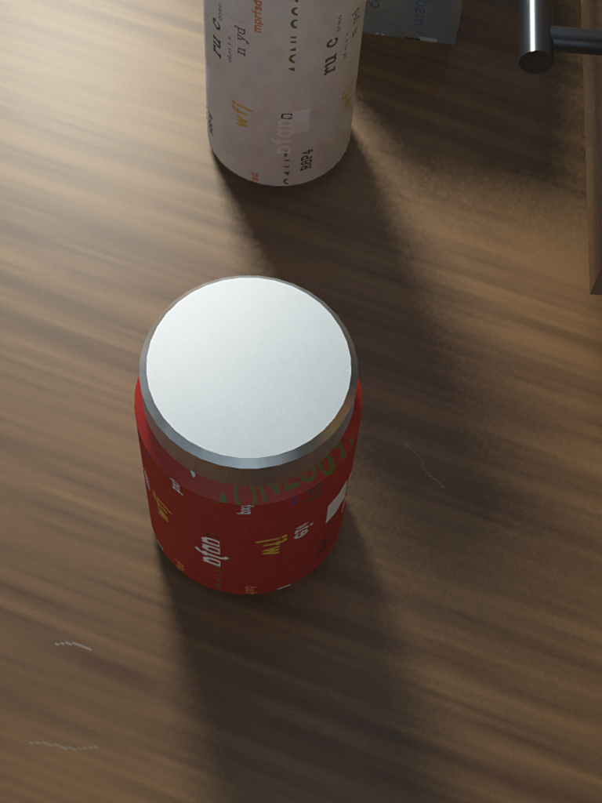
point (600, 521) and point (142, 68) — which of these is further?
point (142, 68)

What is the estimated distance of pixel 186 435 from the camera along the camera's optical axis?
0.355 meters

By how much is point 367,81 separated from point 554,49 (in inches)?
4.31

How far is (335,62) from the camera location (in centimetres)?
45.3

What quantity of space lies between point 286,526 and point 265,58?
6.07 inches

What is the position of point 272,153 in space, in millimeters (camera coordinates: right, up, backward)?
(-10, 86, -487)

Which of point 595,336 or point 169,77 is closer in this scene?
point 595,336

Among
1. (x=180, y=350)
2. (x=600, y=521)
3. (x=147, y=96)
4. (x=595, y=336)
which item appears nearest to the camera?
(x=180, y=350)

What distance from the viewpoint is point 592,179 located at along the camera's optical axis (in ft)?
1.589

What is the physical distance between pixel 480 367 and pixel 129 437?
0.122 m

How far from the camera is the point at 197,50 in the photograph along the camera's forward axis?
537 mm

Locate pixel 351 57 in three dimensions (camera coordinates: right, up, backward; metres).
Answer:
(0.017, 0.113, -0.461)

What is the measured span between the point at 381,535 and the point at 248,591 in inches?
1.92

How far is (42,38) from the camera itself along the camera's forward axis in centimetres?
53.6

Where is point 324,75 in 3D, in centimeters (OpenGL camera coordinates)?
(0.8, 10.6, -45.5)

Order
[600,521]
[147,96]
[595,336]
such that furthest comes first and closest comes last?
[147,96]
[595,336]
[600,521]

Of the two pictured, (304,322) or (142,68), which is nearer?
(304,322)

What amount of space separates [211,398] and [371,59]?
0.227 meters

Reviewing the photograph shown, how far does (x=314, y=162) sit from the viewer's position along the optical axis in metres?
0.496

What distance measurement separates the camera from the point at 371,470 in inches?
18.10

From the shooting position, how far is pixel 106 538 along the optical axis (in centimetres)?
44.5

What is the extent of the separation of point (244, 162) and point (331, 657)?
7.04 inches

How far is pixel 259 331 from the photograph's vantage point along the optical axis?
14.54 inches
